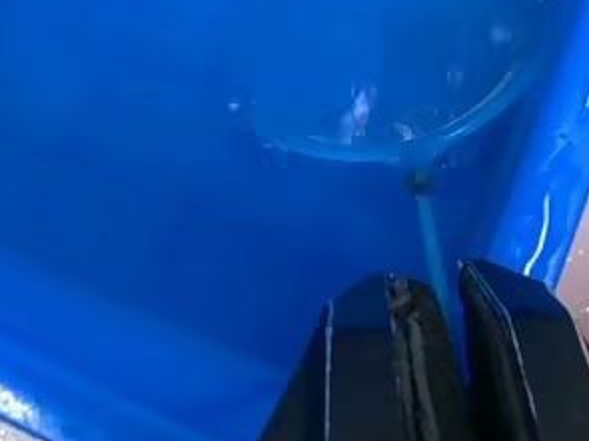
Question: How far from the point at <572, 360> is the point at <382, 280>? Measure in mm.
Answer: Approximately 24 millimetres

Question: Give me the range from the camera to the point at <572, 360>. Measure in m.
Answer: Approximately 0.07 metres

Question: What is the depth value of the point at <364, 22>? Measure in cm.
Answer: Approximately 16 centimetres

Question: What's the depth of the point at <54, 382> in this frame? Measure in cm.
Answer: Approximately 11 centimetres

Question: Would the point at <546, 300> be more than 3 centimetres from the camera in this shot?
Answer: Yes

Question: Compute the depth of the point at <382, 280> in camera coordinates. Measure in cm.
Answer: Approximately 9 centimetres

